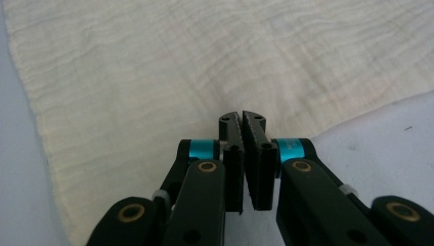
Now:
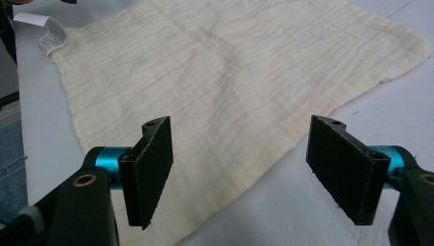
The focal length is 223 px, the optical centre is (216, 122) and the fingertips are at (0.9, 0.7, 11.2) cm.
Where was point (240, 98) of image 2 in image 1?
[258, 56]
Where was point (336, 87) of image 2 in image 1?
[400, 72]
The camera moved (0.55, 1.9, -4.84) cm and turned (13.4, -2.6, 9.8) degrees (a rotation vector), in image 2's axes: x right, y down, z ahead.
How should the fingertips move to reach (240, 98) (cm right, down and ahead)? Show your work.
In image 1: (258, 56)
Lens distortion: small
With the camera's turn undone = (258, 56) rotated by (-13.4, 2.6, -9.8) degrees = (259, 103)
Parallax in x = 259 − 240 = 19 px
Pixels from centre = 259 − 216 = 43 px
Depth = (focal length × move right − pixels from centre × move ahead) / parallax = (223 × 0.55 − 43 × (-4.84)) / 19 = (122.65 − (-208.12)) / 19 = 330.77 / 19 = 17.4 cm
Right of the camera = (x − centre x) × depth / focal length = (240 − 216) × 17.4 / 223 = 1.9 cm
Down from the camera = (y − centre y) × depth / focal length = (98 − 122) × 17.4 / 223 = -1.9 cm
Offset = (right, down, depth) − fingertips = (1.9, -1.9, 17.4) − (0.9, 0.7, 11.2) = (1.0, -2.6, 6.2) cm
Would closing now pinch that exact spot? no
